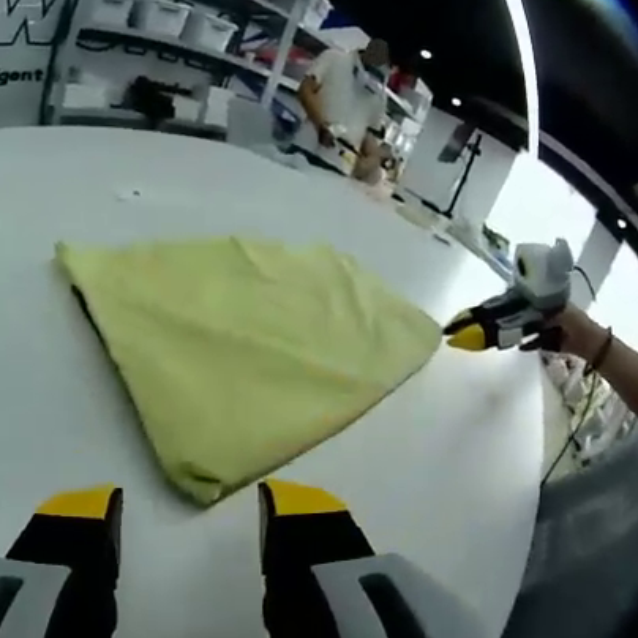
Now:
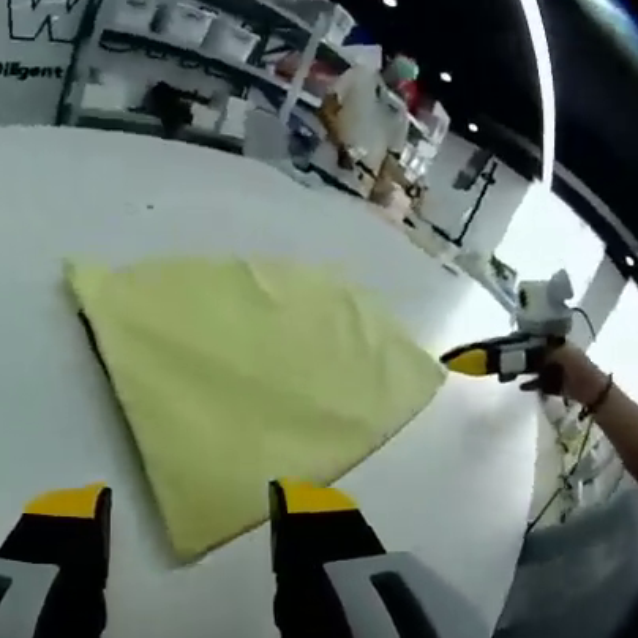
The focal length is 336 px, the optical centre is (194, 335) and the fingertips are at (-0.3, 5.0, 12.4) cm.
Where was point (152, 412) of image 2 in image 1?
[150, 377]
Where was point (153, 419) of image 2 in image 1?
[151, 383]
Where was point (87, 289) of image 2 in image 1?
[81, 268]
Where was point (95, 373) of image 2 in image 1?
[91, 344]
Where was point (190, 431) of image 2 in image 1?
[188, 390]
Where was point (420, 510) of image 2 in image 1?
[427, 467]
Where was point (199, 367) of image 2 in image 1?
[195, 331]
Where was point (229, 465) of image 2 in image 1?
[231, 424]
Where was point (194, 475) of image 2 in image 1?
[195, 434]
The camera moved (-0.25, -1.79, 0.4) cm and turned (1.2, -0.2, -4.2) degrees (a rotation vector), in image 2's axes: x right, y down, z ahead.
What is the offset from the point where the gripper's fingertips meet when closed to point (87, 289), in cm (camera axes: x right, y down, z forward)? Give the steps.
In image 1: (81, 268)
Lens distortion: too large to triangulate
Depth by eye ≈ 23.4 cm
Right of the camera ≈ -7.8 cm
Down from the camera ≈ -3.3 cm
Offset = (right, down, depth) − fingertips = (-7.8, -3.3, 23.4) − (-0.3, 5.0, 12.4) = (-7.5, -8.3, 11.0) cm
Between the fingers? no
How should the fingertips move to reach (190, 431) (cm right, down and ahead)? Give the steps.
In image 1: (188, 390)
Lens distortion: small
Corrected for the turn = (188, 390) rotated by (-1.2, 0.2, 4.2) degrees = (185, 397)
Parallax in y = 397 − 431 = -34 px
Pixels from centre = 397 − 335 = 62 px
Depth = (focal length × move down − pixels from centre × move ahead) / parallax = (336 × (-1.79) − 62 × 0.4) / (-34) = (-601.44 − 24.8) / (-34) = -626.24 / (-34) = 18.4 cm
Right of the camera = (x − centre x) × depth / focal length = (190 − 194) × 18.4 / 336 = -0.2 cm
Down from the camera = (y − centre y) × depth / focal length = (431 − 335) × 18.4 / 336 = 5.3 cm
Offset = (right, down, depth) − fingertips = (-0.2, 5.3, 18.4) − (-0.3, 5.0, 12.4) = (0.1, 0.3, 6.0) cm
Between the fingers? no
